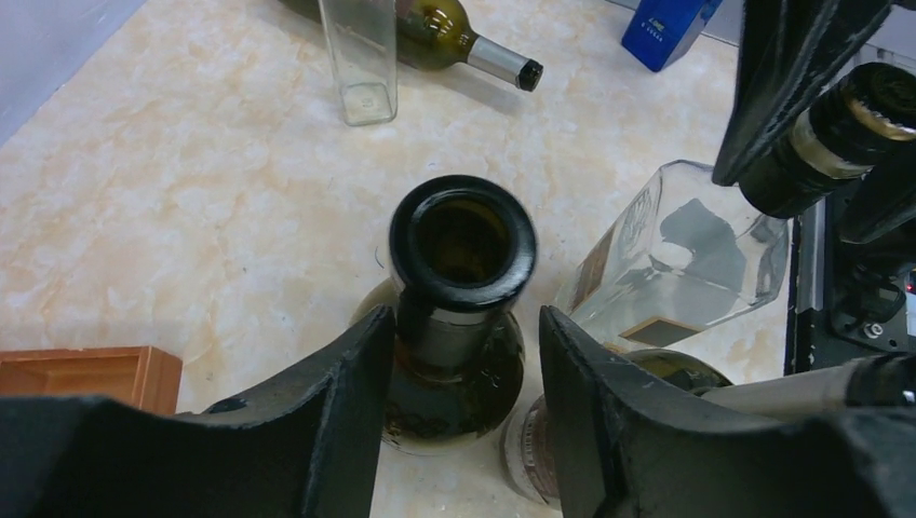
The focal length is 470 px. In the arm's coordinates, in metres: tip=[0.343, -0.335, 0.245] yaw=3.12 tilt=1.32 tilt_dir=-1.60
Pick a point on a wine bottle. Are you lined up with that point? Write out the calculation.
Wine bottle: pixel (463, 243)
Where the gripper would land if lowered straight down: (465, 319)
Offset right in the image ≈ -0.003 m
Offset up in the image ≈ 0.002 m
Image right, in the arm's axes = (cos(yaw), sin(yaw)) = (cos(3.12), sin(3.12)) = (-1.000, 0.022)
Image up, in the arm's axes = (-sin(yaw), cos(yaw)) = (-0.022, -1.000)
Move = offset right × image right + offset up × image up = -0.003 × (-1.000, 0.022) + 0.002 × (-0.022, -1.000) = (0.003, -0.002) m
Target = tip + move = (0.343, -0.335) + (0.003, -0.002) = (0.346, -0.337) m
Distance to move = √(0.003² + (-0.002)²) = 0.004 m
Lined up (within 0.02 m)? 0.004 < 0.02, so yes
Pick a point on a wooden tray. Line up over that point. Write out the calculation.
Wooden tray: pixel (75, 371)
Where the gripper would land if lowered straight down: (465, 319)
Offset right in the image ≈ -0.266 m
Offset up in the image ≈ 0.020 m (measured in the arm's xy plane; from this camera angle, the point appears below the landing spot)
Image right, in the arm's axes = (cos(yaw), sin(yaw)) = (cos(3.12), sin(3.12)) = (-1.000, 0.022)
Image up, in the arm's axes = (-sin(yaw), cos(yaw)) = (-0.022, -1.000)
Move = offset right × image right + offset up × image up = -0.266 × (-1.000, 0.022) + 0.020 × (-0.022, -1.000) = (0.266, -0.026) m
Target = tip + move = (0.343, -0.335) + (0.266, -0.026) = (0.609, -0.361) m
Distance to move = √(0.266² + (-0.026)²) = 0.267 m
Lined up before moving (within 0.02 m)? 0.267 ≥ 0.02, so no
